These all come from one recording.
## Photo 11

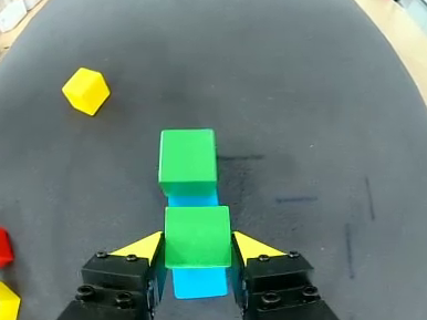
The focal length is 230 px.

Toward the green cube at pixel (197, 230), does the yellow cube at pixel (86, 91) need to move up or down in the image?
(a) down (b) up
(a)

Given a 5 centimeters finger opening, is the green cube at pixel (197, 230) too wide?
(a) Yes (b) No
(b)

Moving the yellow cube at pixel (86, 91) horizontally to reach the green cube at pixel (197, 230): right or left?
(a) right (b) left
(a)

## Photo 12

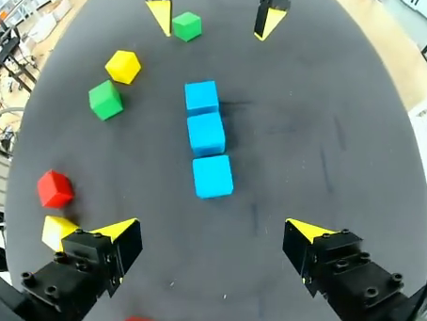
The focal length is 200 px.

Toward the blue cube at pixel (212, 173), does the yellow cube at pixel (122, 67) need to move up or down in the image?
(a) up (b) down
(b)

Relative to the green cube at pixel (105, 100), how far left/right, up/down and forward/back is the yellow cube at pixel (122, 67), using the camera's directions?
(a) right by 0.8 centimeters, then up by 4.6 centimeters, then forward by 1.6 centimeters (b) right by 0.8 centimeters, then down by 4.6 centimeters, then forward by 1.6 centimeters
(a)

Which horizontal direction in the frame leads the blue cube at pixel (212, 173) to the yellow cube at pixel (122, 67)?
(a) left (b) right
(a)

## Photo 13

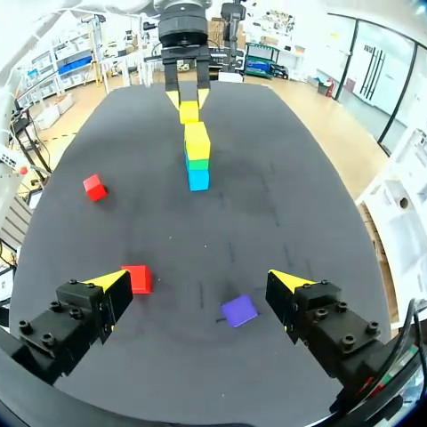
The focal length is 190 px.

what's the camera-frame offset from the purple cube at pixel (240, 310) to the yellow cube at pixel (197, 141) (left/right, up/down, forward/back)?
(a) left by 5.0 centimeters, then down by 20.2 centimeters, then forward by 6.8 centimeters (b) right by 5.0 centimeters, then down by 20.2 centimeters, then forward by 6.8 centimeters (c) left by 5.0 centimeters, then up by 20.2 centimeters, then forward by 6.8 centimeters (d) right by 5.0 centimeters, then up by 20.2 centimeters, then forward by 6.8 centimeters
(c)

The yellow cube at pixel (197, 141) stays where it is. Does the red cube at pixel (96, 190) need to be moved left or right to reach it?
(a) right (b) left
(a)

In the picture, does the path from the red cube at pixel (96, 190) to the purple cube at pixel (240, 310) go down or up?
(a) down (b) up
(a)

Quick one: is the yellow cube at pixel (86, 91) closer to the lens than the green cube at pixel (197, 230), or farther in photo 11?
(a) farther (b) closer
(a)

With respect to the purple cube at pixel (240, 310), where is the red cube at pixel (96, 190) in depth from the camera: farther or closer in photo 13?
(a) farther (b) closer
(a)

